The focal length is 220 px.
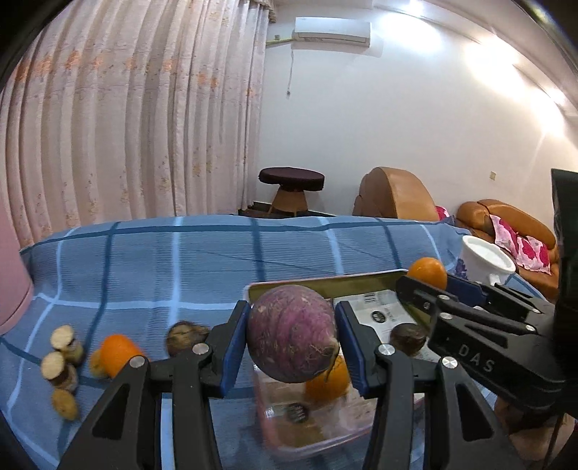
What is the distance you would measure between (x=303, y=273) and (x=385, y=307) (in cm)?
11.4

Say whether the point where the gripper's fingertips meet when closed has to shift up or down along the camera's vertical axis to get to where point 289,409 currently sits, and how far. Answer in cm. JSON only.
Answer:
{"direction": "down", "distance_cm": 8.7}

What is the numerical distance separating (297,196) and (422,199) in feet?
3.901

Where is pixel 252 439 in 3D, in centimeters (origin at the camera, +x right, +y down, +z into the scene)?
(-2.7, 13.5, 11.3)

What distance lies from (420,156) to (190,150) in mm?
2248

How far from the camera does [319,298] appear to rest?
106 millimetres

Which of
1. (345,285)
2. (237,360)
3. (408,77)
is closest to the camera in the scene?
(237,360)

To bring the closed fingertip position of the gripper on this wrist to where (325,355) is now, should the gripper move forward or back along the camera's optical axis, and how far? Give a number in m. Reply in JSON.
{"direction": "back", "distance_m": 0.044}

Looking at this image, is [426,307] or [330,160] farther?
[330,160]

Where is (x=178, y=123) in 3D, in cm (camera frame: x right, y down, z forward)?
(-68.7, -77.4, 108.0)

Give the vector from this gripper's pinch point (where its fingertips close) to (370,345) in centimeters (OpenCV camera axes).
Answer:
(3.2, 0.4, -5.0)

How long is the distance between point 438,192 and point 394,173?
54.01 inches

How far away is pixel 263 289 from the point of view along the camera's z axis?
0.209 metres

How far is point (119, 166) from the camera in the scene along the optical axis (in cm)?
80.1

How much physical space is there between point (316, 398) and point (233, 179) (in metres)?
2.120

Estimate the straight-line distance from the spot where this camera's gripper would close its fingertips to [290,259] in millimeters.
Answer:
156

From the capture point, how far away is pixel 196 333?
16.8 cm

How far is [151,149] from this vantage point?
0.986 m

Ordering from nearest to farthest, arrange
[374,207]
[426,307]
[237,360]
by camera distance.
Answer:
[237,360] → [426,307] → [374,207]

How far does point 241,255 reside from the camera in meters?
0.272

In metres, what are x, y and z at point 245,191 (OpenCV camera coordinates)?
(-0.492, -0.624, 2.303)

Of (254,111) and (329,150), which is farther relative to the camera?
(329,150)

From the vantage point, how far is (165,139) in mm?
1002

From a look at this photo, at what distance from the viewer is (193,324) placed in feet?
0.584

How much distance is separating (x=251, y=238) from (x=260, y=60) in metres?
2.382

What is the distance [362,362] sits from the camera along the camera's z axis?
0.072m

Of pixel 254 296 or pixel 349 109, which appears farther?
pixel 349 109
